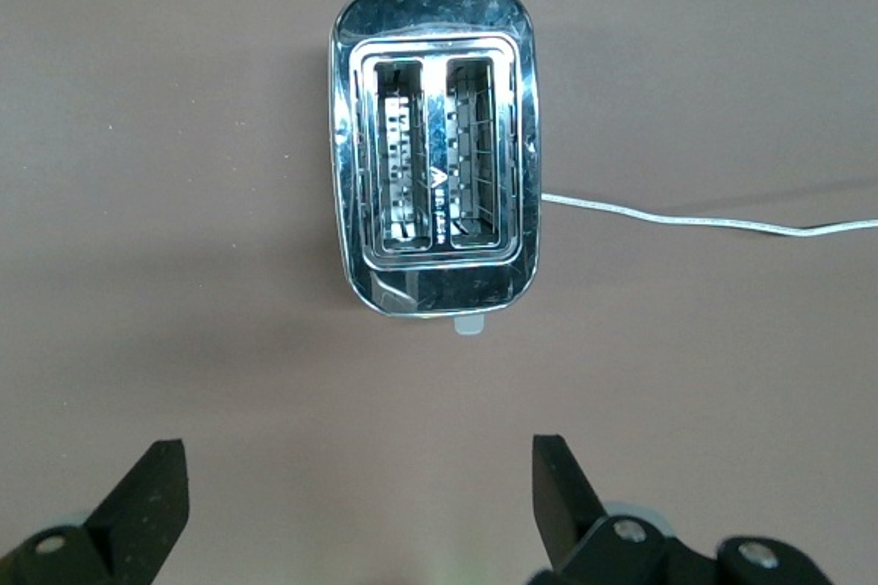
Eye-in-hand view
Query: Homework: in the wrist camera image, how far above or below the gripper axis is the toaster seen at x=434, y=187, in m?
Result: 0.063 metres up
Query: How far to go forward till I'm level with the toaster seen at x=434, y=187, in m?
Result: roughly 0.280 metres
Query: How much left-right adjustment before the fingers are lined up with the toaster seen at x=434, y=187, in m?
Result: 0.039 metres right
